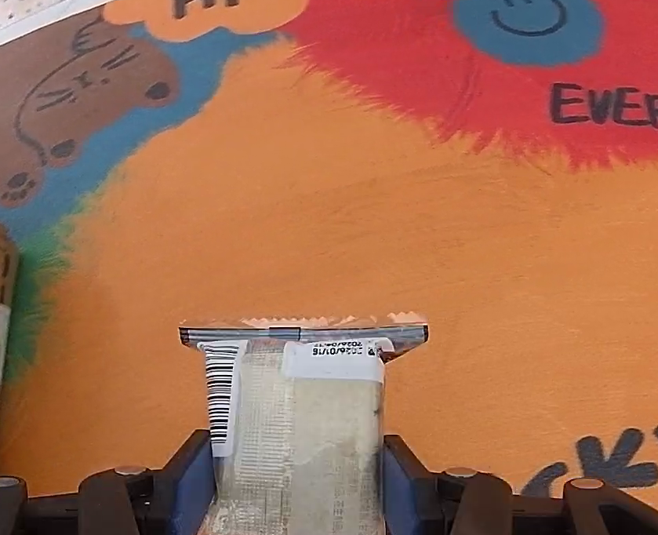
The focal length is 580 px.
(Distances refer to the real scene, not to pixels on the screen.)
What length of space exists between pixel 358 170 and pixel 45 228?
0.192m

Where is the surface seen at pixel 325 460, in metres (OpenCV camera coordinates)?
(0.000, 0.043, 0.127)

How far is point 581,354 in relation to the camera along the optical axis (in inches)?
9.59

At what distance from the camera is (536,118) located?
0.294m

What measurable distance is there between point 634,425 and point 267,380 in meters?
0.181

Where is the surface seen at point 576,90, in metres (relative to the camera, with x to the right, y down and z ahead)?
(0.139, -0.100, 0.298)

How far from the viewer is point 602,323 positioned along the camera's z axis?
0.247 metres

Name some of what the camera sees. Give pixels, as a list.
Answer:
- clear-wrapped pale snack bar (302, 447)

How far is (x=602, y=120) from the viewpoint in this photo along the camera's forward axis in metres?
0.287

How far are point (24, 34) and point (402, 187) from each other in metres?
0.357

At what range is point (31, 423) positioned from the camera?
0.916 feet

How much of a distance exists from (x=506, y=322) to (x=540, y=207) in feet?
0.204

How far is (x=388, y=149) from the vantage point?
11.91 inches

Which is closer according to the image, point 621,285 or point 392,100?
point 621,285

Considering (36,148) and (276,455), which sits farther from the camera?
(36,148)

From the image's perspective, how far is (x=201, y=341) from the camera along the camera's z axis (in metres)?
0.145

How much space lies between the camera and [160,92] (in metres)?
0.352

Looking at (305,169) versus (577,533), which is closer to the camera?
(577,533)
